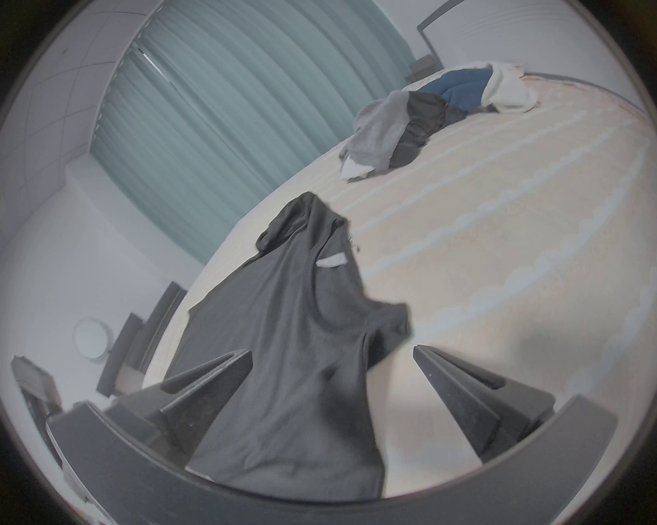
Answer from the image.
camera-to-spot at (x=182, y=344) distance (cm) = 37.7
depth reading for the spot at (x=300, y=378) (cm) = 13.4
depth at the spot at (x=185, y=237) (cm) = 194.0
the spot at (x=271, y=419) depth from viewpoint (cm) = 12.1
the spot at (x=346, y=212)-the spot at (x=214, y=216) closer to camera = spot at (x=346, y=212)
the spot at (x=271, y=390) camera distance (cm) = 14.3
